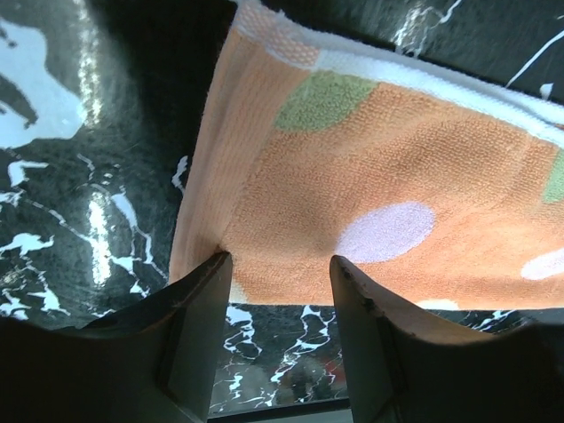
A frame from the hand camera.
Is point <522, 209> more in the foreground than point <445, 147>? Reply YES or NO. NO
Which of point <409, 287> and point <246, 123> is the camera farther from? point <409, 287>
Less than 20 centimeters between the lens and point <105, 35>? Reply YES or NO. YES
Please report the distance between the lens and point <250, 73>. 9.2 centimeters
Tell me the distance from the viewpoint to point <468, 247>. 17.1 centimeters
Checking: how far is point <105, 35> from point <522, 209>? 16.8 centimeters
